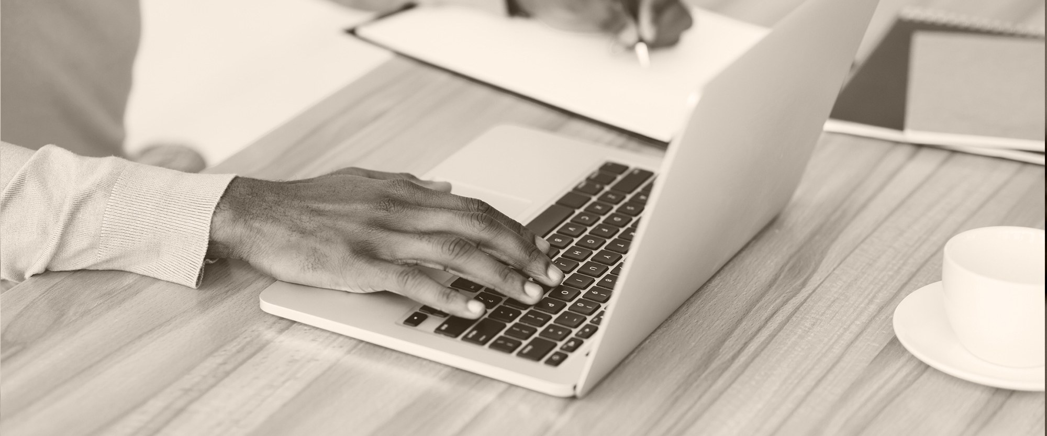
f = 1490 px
* **the laptop keyboard depth estimate:** 1.009 m
